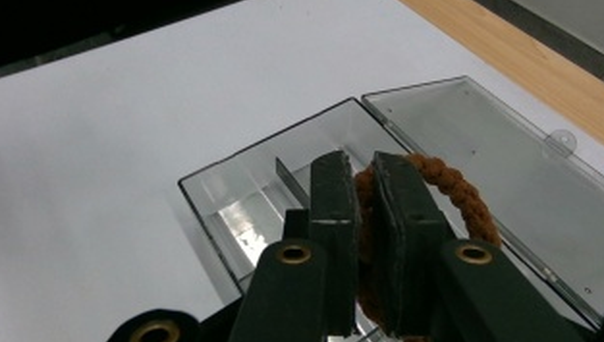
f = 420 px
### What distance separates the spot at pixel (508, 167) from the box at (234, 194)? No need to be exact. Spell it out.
nineteen centimetres

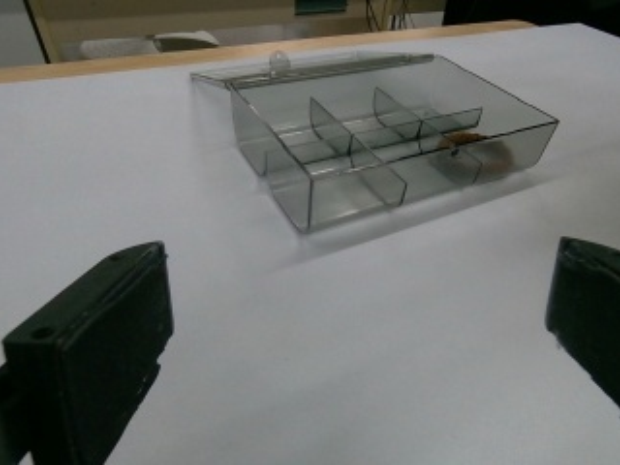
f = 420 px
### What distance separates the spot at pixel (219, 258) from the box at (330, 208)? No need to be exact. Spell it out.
six centimetres

